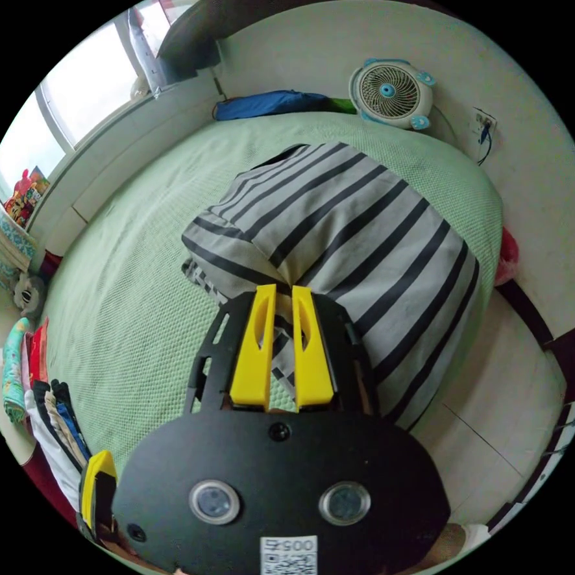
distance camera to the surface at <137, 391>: 7.6in
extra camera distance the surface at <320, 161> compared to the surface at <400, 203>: 1.5in
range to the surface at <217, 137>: 23.4in
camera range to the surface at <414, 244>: 5.8in
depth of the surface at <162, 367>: 7.8in
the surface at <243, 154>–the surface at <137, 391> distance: 22.7in
